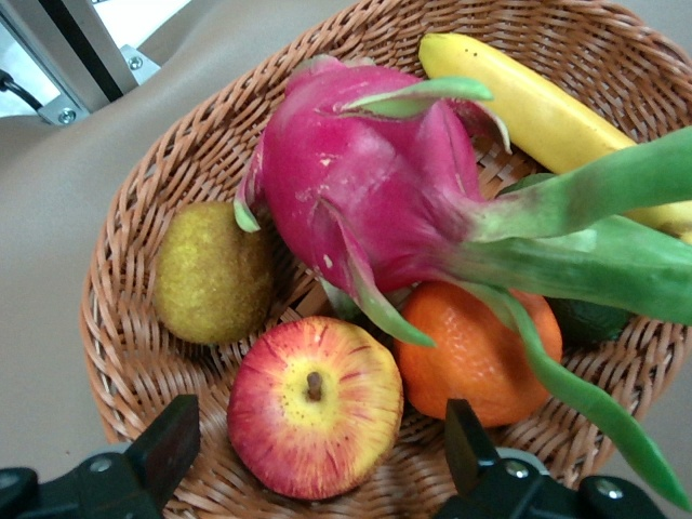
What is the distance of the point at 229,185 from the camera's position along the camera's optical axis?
0.766 ft

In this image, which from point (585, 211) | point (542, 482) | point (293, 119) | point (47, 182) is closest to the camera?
point (542, 482)

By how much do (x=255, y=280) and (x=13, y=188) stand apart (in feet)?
0.609

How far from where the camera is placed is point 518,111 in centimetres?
24.0

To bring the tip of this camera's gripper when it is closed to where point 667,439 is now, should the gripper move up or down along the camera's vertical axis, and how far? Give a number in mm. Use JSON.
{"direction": "down", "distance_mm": 33}

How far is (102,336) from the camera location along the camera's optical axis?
16.9cm

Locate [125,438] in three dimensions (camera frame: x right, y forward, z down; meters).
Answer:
(-0.086, 0.159, 0.067)

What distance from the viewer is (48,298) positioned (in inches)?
9.58

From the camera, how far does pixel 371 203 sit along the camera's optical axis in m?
0.157

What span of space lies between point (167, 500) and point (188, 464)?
1.7 cm

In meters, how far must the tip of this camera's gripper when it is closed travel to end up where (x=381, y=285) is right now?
0.059

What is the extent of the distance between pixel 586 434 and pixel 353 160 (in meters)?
0.143

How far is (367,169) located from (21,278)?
0.225 m

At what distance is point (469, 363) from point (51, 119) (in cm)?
30.4

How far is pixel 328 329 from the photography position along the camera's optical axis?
0.170 m

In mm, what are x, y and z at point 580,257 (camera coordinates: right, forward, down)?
(75, 135, -2)

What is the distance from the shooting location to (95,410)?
8.80 inches

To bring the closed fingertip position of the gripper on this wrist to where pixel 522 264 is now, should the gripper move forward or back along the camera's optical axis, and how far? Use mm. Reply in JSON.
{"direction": "back", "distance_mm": 21}

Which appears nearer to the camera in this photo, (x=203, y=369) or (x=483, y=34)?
(x=203, y=369)

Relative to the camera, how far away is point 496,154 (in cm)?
26.9

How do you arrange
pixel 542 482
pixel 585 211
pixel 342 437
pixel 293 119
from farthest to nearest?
pixel 293 119 → pixel 342 437 → pixel 585 211 → pixel 542 482

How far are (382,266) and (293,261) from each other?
0.091 m

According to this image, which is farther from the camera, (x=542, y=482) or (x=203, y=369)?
(x=203, y=369)

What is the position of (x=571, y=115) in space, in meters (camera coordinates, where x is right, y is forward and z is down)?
(0.123, 0.231, -0.083)

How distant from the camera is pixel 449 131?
16.9cm

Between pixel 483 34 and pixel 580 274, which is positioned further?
pixel 483 34

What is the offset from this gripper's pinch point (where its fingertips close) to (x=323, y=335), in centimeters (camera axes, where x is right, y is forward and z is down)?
(0.0, 0.4, -3.4)
